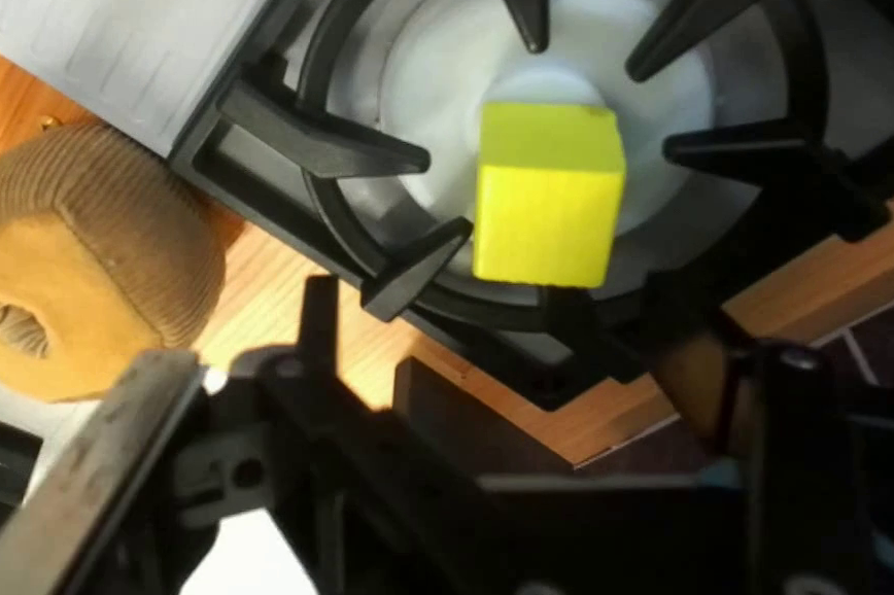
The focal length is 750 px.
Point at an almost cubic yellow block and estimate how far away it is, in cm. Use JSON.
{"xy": [549, 197], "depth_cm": 14.8}
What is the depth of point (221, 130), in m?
0.186
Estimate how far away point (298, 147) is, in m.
0.170
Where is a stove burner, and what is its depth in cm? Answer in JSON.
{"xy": [592, 12], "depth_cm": 15.3}
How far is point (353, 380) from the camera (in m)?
0.267
